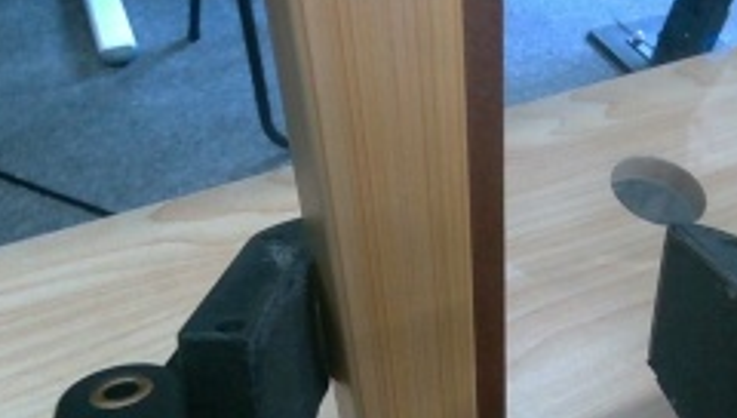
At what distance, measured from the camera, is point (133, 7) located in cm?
150.0

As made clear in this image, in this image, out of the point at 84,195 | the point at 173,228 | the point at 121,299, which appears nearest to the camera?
the point at 121,299

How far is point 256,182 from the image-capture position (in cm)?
32.5

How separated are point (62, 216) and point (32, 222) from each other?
4.4 centimetres

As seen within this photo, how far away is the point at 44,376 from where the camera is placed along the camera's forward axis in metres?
0.255

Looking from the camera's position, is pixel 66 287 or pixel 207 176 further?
pixel 207 176

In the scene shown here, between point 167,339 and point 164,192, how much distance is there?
92.7cm

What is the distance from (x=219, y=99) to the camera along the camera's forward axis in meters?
1.310

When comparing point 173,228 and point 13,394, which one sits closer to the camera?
point 13,394

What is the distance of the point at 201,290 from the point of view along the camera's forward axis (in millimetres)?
283

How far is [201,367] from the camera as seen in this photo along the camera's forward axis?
0.072m

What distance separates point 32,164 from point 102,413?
124.4 centimetres

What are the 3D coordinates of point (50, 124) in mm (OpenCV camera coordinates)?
(-559, -148, 1249)

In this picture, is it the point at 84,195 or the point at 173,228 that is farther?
the point at 84,195

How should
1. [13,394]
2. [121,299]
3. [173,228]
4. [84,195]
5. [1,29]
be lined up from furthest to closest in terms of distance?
[1,29] > [84,195] > [173,228] > [121,299] > [13,394]

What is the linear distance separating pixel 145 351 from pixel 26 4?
145.7 cm

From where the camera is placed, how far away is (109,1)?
1431mm

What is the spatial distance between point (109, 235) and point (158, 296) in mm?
42

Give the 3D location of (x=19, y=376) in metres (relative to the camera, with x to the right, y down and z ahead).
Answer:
(-0.128, 0.062, 0.255)

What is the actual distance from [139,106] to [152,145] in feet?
0.364

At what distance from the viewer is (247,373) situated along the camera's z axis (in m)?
0.071

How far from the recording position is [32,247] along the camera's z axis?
295 mm

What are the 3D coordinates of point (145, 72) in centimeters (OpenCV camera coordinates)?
(-42.7, -26.3, 135.7)
